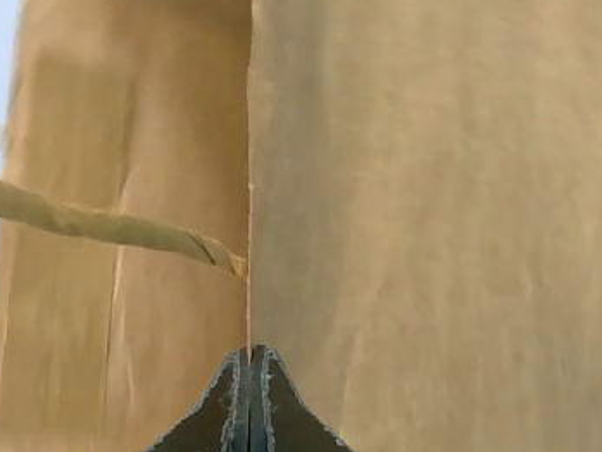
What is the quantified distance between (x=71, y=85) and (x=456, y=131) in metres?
0.138

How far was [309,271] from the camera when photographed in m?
0.181

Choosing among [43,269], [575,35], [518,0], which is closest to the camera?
[43,269]

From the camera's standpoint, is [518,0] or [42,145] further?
[518,0]

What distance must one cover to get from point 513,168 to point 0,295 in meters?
0.186

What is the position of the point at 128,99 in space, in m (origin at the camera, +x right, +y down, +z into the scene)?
(-0.067, -0.049, 0.262)

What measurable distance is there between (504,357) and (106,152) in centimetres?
16.2

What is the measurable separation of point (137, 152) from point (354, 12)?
0.336 feet

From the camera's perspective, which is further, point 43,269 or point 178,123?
point 178,123

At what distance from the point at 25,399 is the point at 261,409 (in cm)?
14.9

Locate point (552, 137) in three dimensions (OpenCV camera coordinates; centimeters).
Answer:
(9.6, -3.4, 26.8)

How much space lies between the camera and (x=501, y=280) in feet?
0.779

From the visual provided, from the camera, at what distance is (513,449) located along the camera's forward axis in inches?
9.06

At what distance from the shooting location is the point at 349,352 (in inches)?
7.37

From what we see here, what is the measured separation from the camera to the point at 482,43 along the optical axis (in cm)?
24.7

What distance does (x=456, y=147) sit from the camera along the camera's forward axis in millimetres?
231

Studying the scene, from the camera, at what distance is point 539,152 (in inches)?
10.27

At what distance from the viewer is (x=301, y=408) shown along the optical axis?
106mm

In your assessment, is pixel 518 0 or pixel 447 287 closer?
pixel 447 287

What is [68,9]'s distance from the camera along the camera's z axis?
247 mm

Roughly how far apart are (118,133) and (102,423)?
10.9 cm

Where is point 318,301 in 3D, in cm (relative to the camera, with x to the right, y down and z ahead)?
(0.4, 2.0, 18.2)

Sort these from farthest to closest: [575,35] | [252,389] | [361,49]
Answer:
[575,35] → [361,49] → [252,389]
